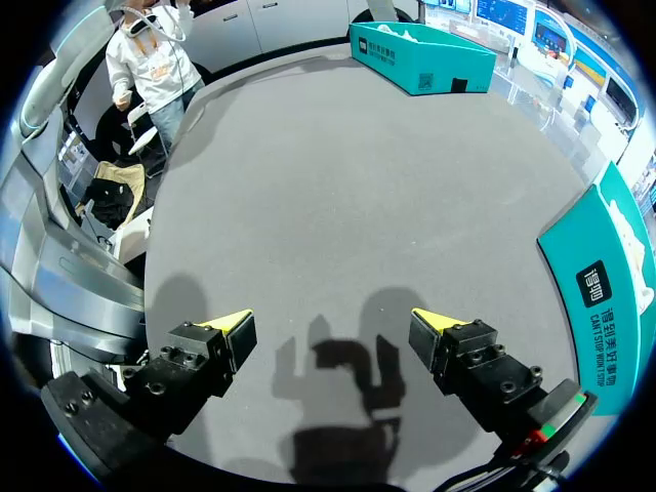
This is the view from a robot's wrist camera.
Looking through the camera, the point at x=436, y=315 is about 0.099 meters away.
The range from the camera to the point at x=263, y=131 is 0.389 meters.
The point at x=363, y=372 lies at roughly 0.188 meters from the camera.
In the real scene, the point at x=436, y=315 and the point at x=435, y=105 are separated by 0.467 meters, point to point.
